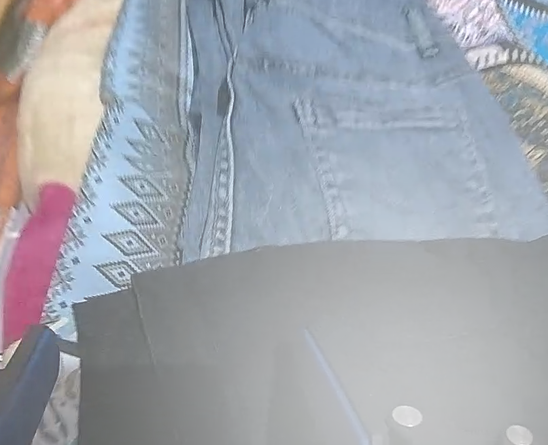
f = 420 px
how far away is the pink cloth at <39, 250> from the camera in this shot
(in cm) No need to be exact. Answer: Roughly 17 cm.
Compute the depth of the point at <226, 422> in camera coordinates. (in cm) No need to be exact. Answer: Roughly 12 cm.
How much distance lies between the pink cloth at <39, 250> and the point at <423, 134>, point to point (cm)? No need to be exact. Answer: Roughly 23 cm.
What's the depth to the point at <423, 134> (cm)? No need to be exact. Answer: Roughly 25 cm.
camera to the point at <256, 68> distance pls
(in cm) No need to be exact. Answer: Roughly 25 cm.
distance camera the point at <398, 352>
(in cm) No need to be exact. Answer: Roughly 15 cm.
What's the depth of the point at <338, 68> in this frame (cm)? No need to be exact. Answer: Roughly 26 cm.
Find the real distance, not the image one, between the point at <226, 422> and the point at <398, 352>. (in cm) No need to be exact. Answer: Roughly 7 cm.
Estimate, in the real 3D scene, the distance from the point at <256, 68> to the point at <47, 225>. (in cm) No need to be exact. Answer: Roughly 16 cm.
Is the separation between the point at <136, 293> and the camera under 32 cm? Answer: Yes.
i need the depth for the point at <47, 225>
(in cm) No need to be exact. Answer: Roughly 17 cm.
